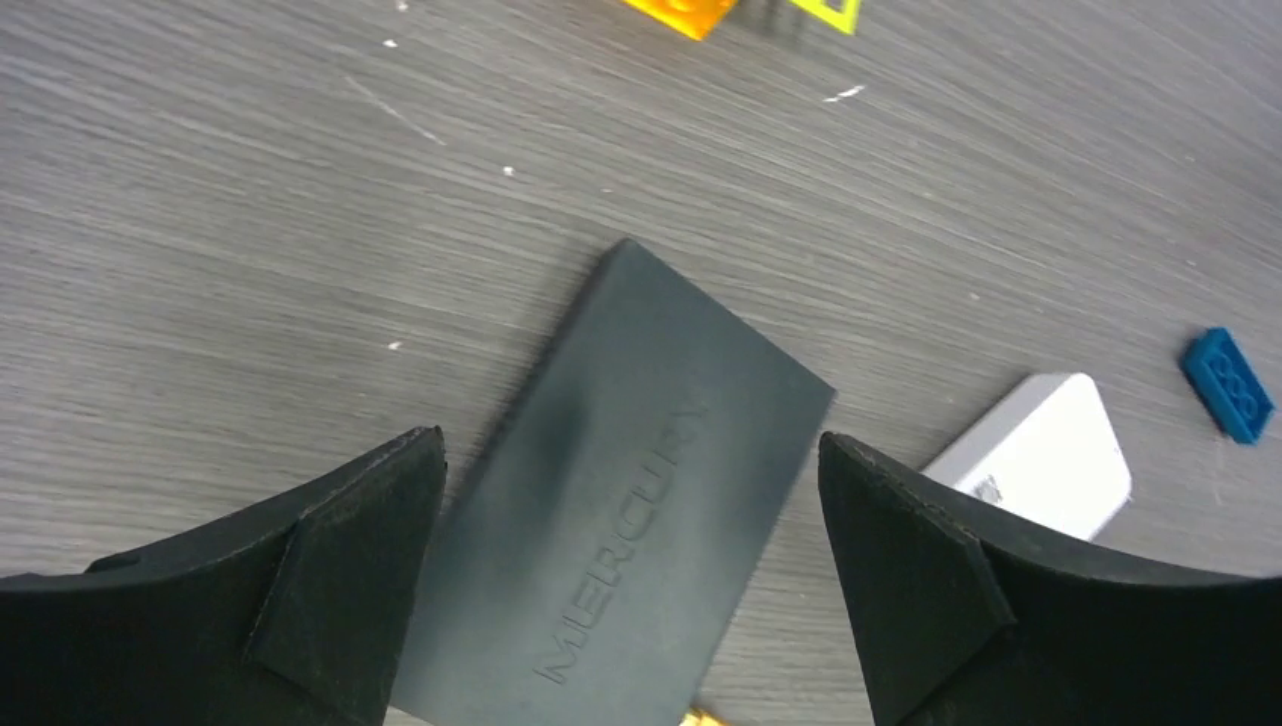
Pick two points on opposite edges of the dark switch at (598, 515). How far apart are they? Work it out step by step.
Physical span ≈ 10.1 cm
Endpoints: (478, 457), (745, 586)
Apparent span = √((745 - 478)² + (586 - 457)²) = 297 px
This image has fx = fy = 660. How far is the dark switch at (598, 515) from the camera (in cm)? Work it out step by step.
Depth = focal length × physical span / apparent span = 660 × 10.1 / 297 = 22.4 cm
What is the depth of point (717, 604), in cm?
21.9
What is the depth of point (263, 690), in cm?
7.8
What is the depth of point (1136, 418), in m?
0.35
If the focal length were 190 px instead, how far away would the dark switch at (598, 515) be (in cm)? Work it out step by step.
Depth = focal length × physical span / apparent span = 190 × 10.1 / 297 = 6.5 cm
